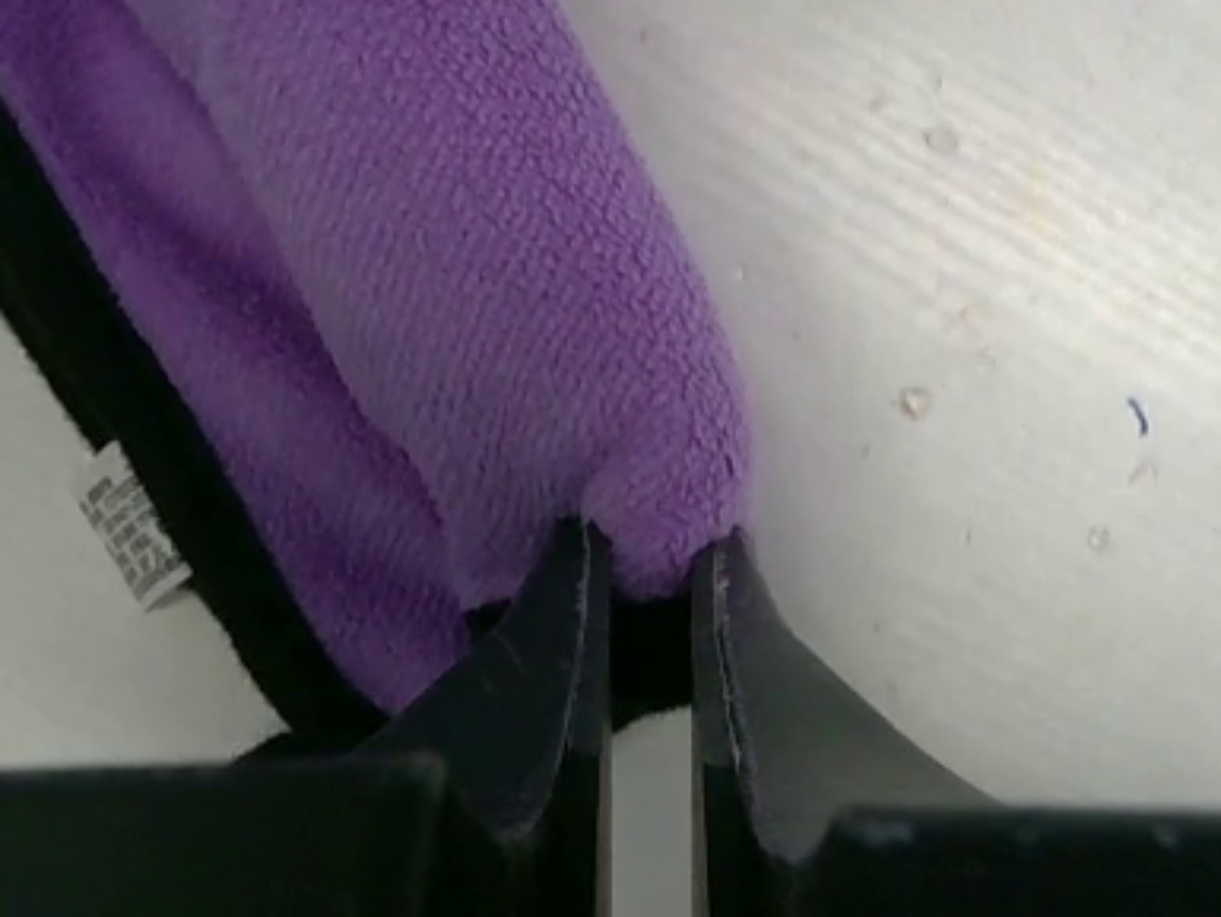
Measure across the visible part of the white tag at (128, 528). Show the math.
Actual size ≈ 2.1 cm
Edges: (91, 461), (165, 594)
Size in the image = √((165 − 91)² + (594 − 461)²) = 152 px
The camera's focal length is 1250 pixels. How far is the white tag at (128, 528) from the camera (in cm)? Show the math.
Depth = focal length × actual size ÷ size in the image = 1250 × 2.1 ÷ 152 = 17.3 cm
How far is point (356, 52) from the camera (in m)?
0.136
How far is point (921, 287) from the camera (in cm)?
17.1
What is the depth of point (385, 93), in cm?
13.6
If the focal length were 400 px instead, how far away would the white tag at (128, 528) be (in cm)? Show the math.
Depth = focal length × actual size ÷ size in the image = 400 × 2.1 ÷ 152 = 5.5 cm
